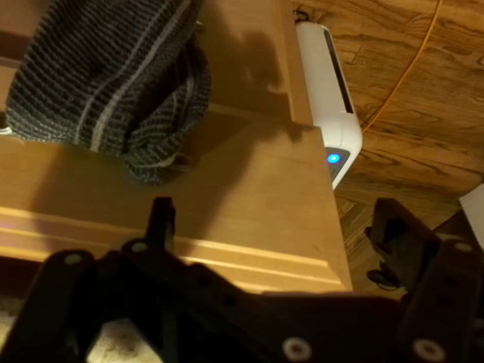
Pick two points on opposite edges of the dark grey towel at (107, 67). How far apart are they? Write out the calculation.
Actual size ~ 10.1 cm
Edge pixels: (31, 41), (209, 103)
Size in pixels = sqrt((209 - 31)**2 + (103 - 41)**2) = 188 px
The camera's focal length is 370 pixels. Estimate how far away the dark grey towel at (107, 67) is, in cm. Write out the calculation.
Depth = focal length * actual size / size in pixels = 370 * 10.1 / 188 = 19.9 cm
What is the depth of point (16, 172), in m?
0.200
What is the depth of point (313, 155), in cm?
26.3
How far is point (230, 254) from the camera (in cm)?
20.1
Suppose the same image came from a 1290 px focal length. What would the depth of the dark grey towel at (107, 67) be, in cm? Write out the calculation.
Depth = focal length * actual size / size in pixels = 1290 * 10.1 / 188 = 69.3 cm
